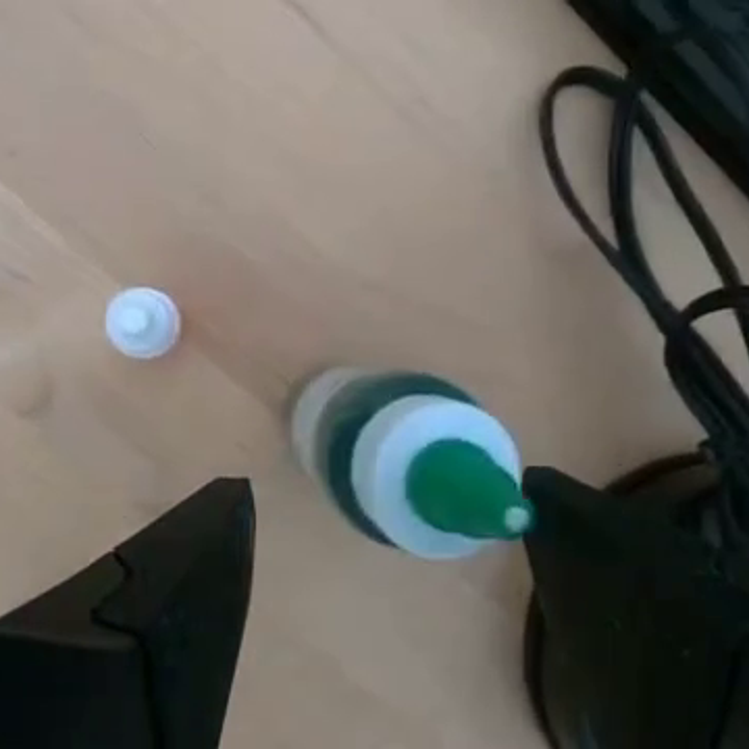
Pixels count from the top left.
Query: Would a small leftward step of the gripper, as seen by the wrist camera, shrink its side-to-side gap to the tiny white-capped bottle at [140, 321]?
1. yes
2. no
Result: 1. yes
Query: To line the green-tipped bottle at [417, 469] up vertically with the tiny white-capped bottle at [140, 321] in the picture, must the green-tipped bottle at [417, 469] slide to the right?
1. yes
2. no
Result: 2. no
